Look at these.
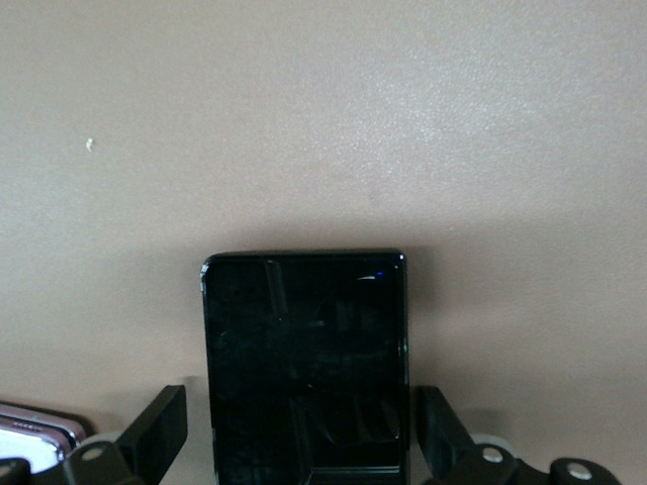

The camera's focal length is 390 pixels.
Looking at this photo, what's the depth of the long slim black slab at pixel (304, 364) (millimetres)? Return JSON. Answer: {"result_mm": 128}
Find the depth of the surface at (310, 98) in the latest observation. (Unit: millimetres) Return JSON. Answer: {"result_mm": 131}
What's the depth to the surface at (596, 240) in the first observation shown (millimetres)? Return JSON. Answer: {"result_mm": 123}
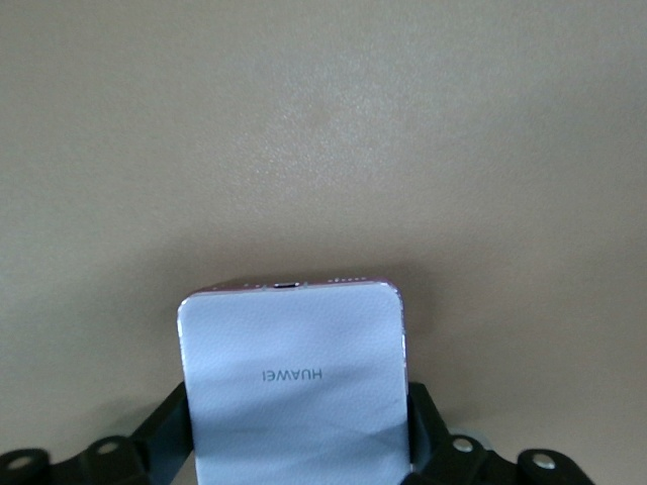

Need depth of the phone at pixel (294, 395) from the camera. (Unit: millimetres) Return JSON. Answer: {"result_mm": 124}
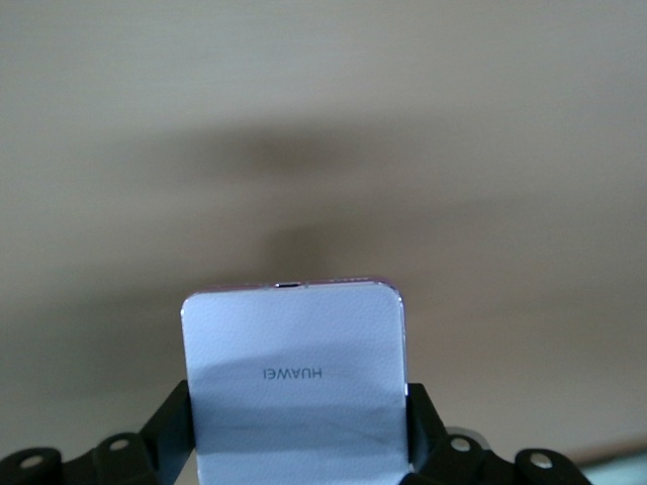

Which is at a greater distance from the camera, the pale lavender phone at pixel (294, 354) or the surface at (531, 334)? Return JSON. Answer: {"result": "surface at (531, 334)"}
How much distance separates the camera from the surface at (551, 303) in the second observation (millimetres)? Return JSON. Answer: {"result_mm": 141}
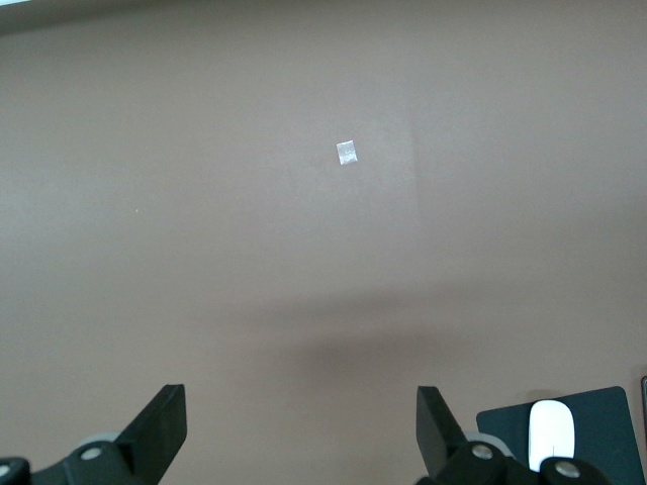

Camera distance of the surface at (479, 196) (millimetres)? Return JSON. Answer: {"result_mm": 539}
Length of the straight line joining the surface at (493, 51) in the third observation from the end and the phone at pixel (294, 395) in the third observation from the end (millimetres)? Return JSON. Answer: {"result_mm": 132}
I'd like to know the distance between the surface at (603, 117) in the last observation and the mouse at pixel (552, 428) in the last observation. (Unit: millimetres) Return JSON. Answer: {"result_mm": 426}
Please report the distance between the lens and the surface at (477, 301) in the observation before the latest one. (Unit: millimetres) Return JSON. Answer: {"result_mm": 280}
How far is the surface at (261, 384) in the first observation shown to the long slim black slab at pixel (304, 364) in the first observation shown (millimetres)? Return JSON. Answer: {"result_mm": 17}
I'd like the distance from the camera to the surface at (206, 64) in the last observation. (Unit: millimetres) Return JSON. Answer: {"result_mm": 559}
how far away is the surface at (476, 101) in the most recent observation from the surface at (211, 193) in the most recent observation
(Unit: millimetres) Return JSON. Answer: {"result_mm": 394}
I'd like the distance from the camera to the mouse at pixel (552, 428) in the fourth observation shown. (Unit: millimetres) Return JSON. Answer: {"result_mm": 535}
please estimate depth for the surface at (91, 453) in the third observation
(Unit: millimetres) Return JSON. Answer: {"result_mm": 111}
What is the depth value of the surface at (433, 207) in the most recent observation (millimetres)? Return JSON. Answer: {"result_mm": 547}
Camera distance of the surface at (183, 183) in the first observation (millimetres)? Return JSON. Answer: {"result_mm": 141}
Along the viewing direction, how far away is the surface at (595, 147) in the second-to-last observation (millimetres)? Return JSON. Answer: {"result_mm": 251}
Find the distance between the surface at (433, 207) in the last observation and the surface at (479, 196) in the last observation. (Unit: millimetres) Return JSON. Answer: {"result_mm": 65}
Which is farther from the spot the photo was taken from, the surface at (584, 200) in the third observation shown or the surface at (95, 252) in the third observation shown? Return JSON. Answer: {"result": "surface at (584, 200) in the third observation shown"}
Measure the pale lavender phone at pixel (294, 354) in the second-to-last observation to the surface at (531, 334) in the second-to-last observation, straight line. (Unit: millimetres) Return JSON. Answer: {"result_mm": 239}
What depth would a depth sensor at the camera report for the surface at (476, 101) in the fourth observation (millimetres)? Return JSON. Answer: {"result_mm": 528}
